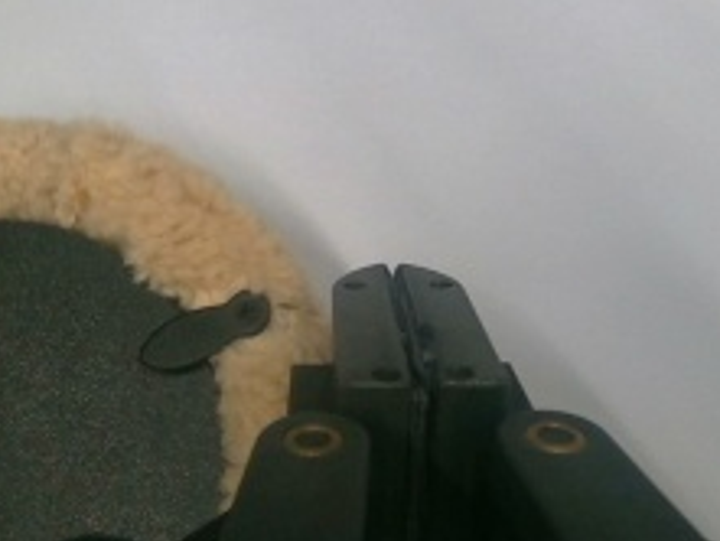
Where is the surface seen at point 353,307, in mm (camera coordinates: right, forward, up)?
(-1, 95, -5)

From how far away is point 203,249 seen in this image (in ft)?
0.400

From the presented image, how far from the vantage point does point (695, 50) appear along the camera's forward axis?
0.154m

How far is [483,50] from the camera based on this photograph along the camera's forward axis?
157mm

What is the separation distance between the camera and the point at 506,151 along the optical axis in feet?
0.488

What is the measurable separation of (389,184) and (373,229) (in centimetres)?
1.1

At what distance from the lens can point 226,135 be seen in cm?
15.5

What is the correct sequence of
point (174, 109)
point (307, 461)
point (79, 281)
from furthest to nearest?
point (174, 109), point (79, 281), point (307, 461)

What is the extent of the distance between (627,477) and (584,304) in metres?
0.077

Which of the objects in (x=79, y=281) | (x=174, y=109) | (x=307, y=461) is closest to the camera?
(x=307, y=461)

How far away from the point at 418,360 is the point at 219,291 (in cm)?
4.8

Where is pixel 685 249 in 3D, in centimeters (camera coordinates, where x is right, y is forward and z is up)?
(6.3, 14.0, 0.4)

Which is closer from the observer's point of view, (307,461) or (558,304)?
(307,461)

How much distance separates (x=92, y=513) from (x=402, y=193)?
0.083 m

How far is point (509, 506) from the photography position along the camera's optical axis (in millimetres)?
66

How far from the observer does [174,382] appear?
0.379ft

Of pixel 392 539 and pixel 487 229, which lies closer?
pixel 392 539

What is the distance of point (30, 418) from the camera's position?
0.116 meters

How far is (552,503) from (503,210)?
0.298 feet

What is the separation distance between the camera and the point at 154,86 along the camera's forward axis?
160 millimetres

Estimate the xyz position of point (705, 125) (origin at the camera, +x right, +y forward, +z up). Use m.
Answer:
(0.071, 0.148, 0.030)

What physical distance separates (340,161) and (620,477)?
10.0 centimetres

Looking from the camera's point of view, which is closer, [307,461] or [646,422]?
[307,461]
